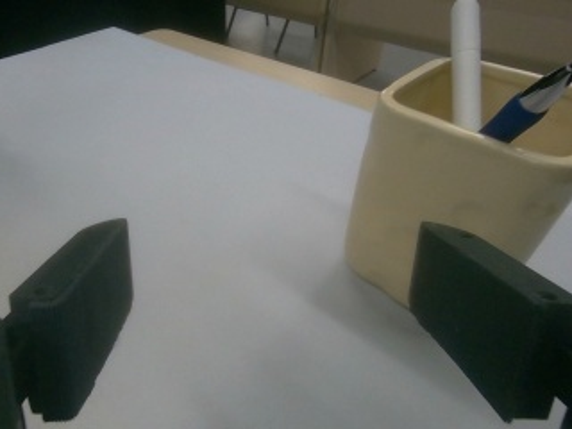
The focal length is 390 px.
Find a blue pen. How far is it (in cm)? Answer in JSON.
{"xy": [529, 104], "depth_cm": 13.1}
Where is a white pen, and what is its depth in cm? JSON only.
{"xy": [471, 81], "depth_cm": 19.4}
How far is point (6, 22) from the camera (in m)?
0.964
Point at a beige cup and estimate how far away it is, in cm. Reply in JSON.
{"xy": [476, 183], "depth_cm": 15.2}
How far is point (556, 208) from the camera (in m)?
0.146
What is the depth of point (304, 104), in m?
0.411
